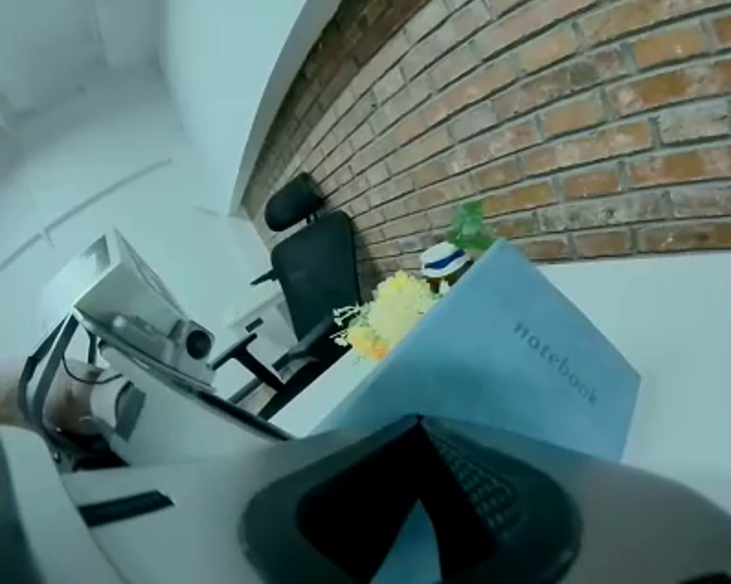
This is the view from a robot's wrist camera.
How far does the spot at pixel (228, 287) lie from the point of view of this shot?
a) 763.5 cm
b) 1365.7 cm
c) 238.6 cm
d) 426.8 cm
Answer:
c
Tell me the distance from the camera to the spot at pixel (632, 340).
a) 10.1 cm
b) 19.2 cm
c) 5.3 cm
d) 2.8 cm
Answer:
b
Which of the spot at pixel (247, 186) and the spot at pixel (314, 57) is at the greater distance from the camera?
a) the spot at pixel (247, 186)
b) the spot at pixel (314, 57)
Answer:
a
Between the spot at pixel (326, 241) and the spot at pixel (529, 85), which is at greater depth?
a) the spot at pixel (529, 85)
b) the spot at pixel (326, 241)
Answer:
b
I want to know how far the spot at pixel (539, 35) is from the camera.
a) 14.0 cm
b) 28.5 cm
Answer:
b
